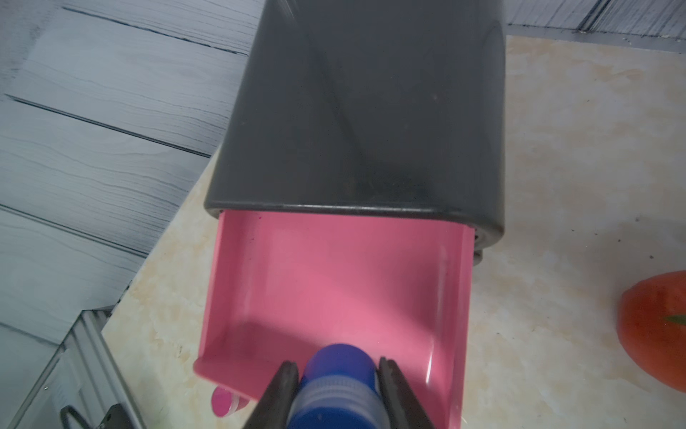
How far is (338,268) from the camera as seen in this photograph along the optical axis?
6.53 inches

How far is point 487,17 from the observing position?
0.428 feet

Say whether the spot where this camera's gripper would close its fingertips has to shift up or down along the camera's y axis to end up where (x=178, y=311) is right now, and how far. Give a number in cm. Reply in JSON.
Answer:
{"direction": "down", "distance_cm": 7.7}

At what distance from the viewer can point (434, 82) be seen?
128 millimetres

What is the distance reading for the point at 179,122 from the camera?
0.442m

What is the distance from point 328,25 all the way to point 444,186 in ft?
0.461

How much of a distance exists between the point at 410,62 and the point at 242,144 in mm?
118

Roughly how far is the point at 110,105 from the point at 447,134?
50.1 cm

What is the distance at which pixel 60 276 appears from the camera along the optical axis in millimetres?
413

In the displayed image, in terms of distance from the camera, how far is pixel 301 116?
0.156 metres

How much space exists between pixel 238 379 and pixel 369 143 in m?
0.155

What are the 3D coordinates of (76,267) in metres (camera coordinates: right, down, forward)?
(-0.464, 0.065, 0.423)

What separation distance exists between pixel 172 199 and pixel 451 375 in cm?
54.5

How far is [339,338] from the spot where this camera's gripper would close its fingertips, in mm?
66

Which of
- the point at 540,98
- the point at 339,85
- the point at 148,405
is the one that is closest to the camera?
the point at 339,85

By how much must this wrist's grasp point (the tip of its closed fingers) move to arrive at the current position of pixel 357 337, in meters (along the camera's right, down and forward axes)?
(0.012, 0.016, 0.061)

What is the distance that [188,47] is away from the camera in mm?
408

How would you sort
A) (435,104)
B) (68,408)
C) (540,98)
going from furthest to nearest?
(68,408)
(540,98)
(435,104)

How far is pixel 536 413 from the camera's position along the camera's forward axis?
0.210 metres

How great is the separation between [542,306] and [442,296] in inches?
6.30

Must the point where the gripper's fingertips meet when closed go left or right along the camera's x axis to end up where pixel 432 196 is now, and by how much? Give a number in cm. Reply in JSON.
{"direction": "right", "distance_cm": 4.4}

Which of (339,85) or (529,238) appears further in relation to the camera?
(529,238)

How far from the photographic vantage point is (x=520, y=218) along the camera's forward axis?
0.254 m

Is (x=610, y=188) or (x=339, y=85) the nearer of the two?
(x=339, y=85)

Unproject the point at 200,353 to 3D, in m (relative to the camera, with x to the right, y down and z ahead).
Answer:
(-0.092, 0.079, 0.160)

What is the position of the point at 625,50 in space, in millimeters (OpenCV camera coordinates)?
(317, -183, 266)
